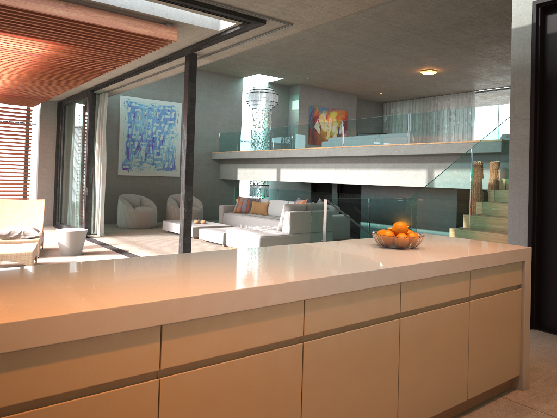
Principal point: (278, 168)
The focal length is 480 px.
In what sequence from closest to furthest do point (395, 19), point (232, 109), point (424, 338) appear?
point (424, 338)
point (395, 19)
point (232, 109)

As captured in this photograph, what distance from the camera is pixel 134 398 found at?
1.50 metres

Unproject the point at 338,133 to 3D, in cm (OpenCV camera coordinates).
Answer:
(128, -76, 1024)

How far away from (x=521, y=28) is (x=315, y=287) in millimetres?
3756

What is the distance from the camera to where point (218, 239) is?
8.87 m

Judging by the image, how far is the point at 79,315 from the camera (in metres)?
1.38

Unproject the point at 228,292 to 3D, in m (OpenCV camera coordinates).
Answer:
(-0.18, 0.43, 1.69)

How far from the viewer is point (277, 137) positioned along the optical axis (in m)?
11.9

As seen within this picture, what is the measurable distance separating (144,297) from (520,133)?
13.1 feet

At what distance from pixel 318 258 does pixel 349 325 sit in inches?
16.0

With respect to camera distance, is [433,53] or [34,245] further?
[433,53]

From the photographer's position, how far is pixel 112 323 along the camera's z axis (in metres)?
1.44

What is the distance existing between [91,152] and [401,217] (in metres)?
6.37

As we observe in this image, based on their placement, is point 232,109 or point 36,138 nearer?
point 232,109

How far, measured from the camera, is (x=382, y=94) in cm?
1681

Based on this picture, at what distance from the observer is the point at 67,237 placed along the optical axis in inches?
293

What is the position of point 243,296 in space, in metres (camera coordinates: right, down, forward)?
(-0.13, 0.46, 1.73)

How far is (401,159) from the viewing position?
902 centimetres

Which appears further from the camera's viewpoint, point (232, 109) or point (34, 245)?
point (232, 109)

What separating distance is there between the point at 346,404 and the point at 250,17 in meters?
3.88

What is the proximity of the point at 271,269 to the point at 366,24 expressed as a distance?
8057 millimetres

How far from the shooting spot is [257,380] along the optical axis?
179 centimetres

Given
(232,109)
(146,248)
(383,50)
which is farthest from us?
(232,109)
